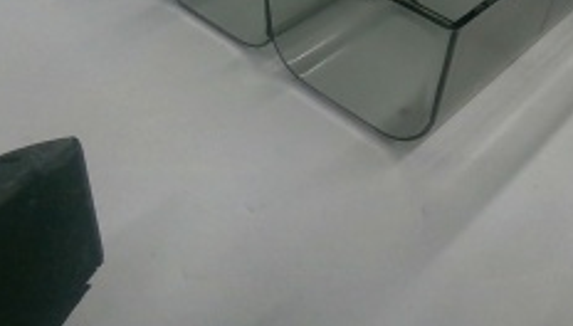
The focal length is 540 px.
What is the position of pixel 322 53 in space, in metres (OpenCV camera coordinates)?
(0.011, -0.034, 0.167)

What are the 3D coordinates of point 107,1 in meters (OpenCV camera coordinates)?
(-0.064, -0.058, 0.204)

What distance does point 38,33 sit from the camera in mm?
192

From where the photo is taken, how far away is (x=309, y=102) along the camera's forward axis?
0.169m

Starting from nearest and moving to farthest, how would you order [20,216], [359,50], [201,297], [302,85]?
[20,216] → [201,297] → [359,50] → [302,85]

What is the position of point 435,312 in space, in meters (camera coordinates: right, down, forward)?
(0.035, 0.035, 0.122)

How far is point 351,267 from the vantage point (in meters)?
0.131

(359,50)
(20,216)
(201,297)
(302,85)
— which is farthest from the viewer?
(302,85)

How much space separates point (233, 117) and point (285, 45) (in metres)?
0.029

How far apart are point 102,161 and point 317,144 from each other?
0.197ft

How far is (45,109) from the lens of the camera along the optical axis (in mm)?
168

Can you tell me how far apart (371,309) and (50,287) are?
0.076 m

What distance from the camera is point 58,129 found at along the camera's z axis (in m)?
0.163

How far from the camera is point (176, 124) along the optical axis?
163mm

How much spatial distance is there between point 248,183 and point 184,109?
0.036 m

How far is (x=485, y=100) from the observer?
0.555ft

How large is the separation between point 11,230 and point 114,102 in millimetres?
113

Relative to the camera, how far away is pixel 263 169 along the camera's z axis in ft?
0.497

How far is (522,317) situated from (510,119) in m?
0.067

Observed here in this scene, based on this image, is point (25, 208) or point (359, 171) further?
point (359, 171)

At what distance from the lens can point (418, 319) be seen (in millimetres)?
121

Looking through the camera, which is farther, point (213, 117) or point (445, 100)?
point (213, 117)

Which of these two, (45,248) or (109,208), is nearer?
(45,248)
